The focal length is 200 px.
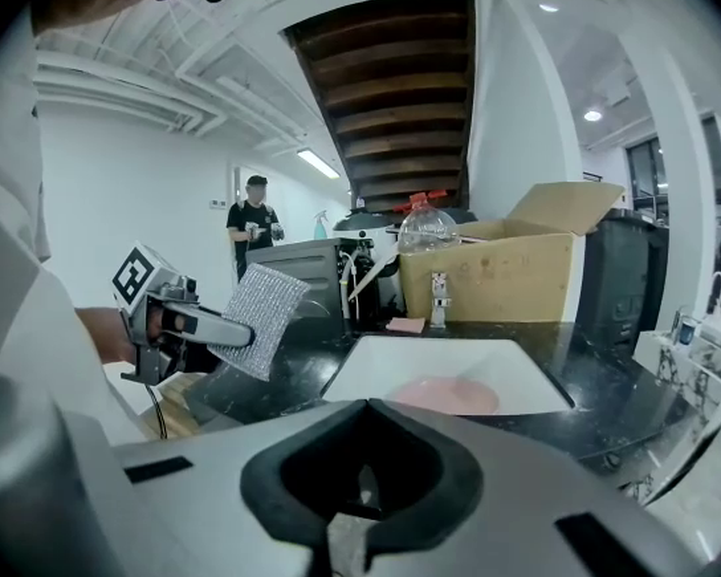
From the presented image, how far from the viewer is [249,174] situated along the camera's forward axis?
91.23 inches

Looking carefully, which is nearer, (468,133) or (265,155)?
(468,133)

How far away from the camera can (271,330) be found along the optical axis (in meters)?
0.218

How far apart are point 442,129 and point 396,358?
2138 millimetres

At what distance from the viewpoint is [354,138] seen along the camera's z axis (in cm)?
177.3

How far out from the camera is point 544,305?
0.491m

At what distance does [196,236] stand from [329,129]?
1672 millimetres

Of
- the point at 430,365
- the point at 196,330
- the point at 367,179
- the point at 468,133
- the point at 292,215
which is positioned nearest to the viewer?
the point at 196,330

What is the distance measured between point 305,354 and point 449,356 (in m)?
0.351

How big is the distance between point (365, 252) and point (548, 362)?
958 millimetres

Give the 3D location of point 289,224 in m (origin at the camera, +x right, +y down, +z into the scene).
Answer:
(-1.167, -1.053, 3.168)

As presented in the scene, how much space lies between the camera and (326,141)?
2663 millimetres

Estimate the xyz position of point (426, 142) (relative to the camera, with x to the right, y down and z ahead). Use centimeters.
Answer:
(60.8, -141.7, 165.2)

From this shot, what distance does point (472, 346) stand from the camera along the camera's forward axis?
0.457 meters

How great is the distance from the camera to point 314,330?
0.616 meters

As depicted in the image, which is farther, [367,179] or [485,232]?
[367,179]

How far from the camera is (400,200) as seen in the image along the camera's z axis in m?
2.352
